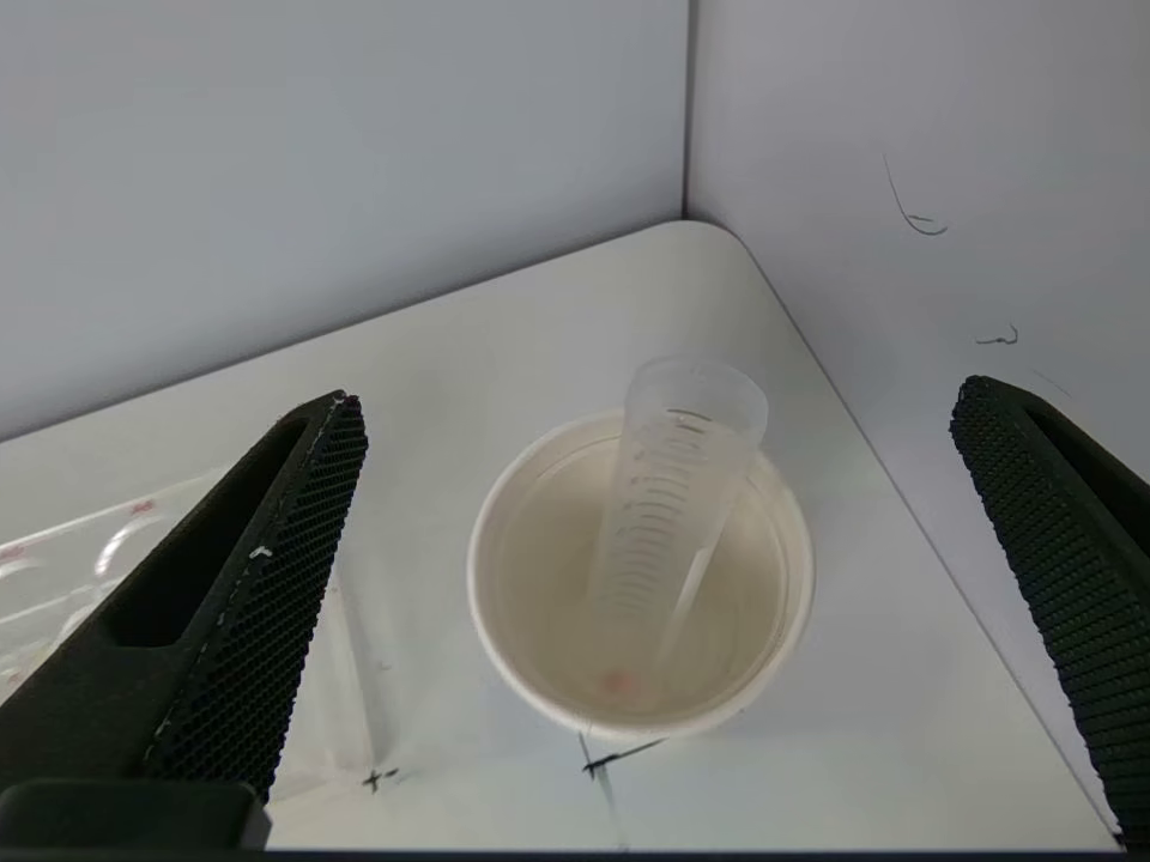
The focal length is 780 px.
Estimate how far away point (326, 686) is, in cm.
25.3
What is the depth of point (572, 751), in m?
0.243
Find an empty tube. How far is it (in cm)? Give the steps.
Position in the image: (670, 502)
Endpoints: (605, 512), (715, 543)
Size in pixels = √((715 - 605)² + (543 - 512)²) = 114 px
True size ≈ 2.7 cm
Distance from the camera = focal length · true size / size in pixels = 780 · 2.7 / 114 = 18.5 cm
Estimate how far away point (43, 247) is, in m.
0.264
